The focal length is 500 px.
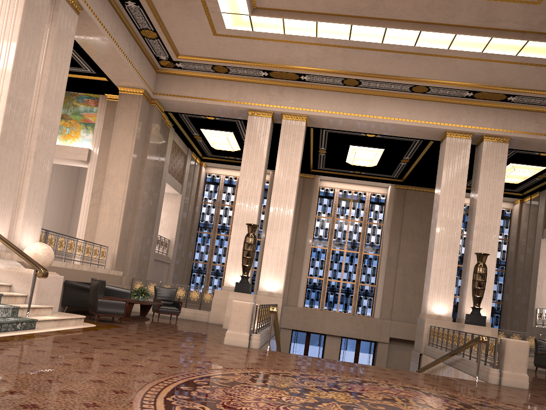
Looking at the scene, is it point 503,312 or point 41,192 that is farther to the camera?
point 503,312

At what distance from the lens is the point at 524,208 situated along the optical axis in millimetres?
20496

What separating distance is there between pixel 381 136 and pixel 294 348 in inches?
376

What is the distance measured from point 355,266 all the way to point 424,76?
972cm

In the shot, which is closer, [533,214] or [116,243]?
[116,243]

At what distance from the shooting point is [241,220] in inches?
575

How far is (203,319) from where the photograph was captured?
14.0 meters

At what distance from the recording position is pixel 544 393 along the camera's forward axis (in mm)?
8018

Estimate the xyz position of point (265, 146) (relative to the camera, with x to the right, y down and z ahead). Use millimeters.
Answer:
(-209, -1690, 14982)

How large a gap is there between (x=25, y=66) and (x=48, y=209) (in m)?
12.8

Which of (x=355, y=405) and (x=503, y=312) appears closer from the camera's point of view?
(x=355, y=405)

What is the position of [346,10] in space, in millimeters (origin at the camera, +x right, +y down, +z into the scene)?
(1624, -4262, 11596)

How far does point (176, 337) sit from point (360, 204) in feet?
47.0

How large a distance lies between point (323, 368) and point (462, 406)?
86.4 inches

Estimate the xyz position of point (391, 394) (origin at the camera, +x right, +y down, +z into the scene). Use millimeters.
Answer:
(1436, 2276, 5826)

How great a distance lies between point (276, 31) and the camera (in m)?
12.6

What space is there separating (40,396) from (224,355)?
3.95 metres

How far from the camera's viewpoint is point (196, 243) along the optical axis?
22.1 m

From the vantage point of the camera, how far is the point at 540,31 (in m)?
11.3

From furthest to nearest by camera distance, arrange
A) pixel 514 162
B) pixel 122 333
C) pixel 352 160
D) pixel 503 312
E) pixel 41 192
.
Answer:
pixel 503 312, pixel 352 160, pixel 514 162, pixel 41 192, pixel 122 333

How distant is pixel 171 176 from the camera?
18.4 m

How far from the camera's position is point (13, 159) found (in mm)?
9032

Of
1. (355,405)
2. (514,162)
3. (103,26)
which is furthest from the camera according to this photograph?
(514,162)
